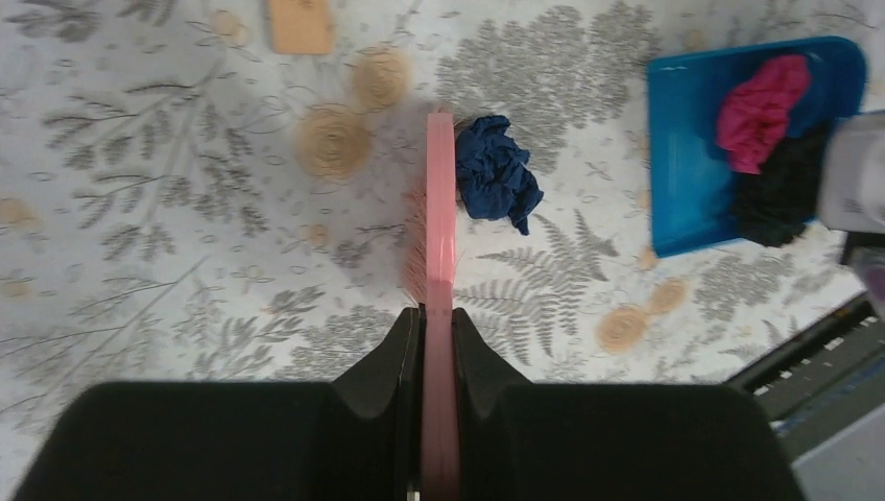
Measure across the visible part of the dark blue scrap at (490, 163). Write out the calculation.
Physical span ≈ 6.3 cm
Edge pixels: (476, 120), (512, 225)
Span in pixels = sqrt((512 - 476)^2 + (225 - 120)^2) = 111 px
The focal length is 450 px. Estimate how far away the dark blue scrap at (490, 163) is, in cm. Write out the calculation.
Distance = focal length * physical span / span in pixels = 450 * 6.3 / 111 = 25.5 cm
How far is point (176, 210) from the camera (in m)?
0.231
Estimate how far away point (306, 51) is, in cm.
20.6
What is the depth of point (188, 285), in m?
0.248
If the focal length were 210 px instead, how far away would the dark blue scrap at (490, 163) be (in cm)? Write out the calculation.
Distance = focal length * physical span / span in pixels = 210 * 6.3 / 111 = 11.9 cm
